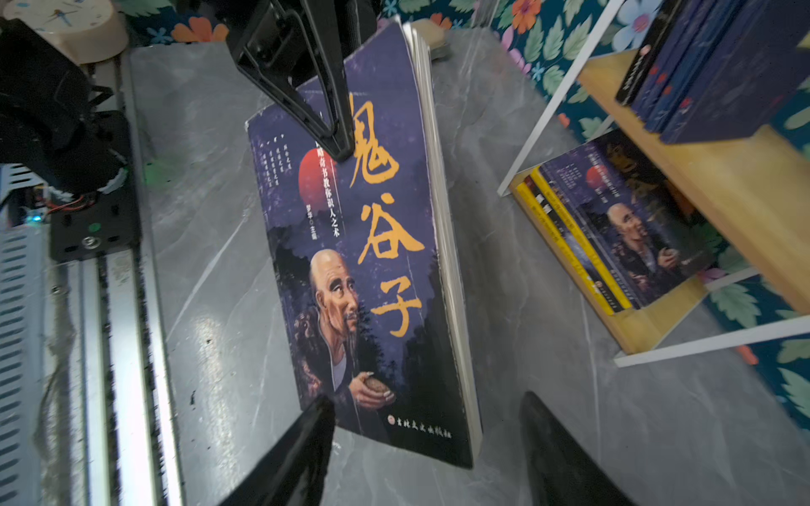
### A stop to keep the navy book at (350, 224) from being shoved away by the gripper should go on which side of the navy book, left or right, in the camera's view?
left

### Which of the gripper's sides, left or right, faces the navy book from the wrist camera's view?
left

